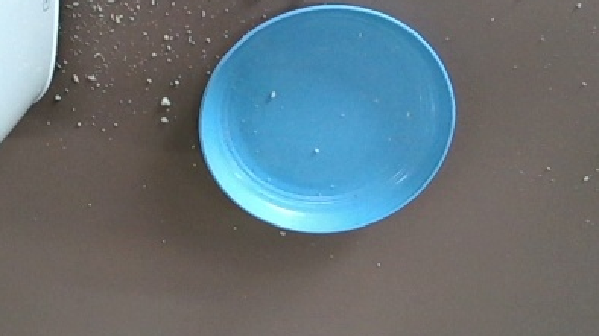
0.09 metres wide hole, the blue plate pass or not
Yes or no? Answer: no
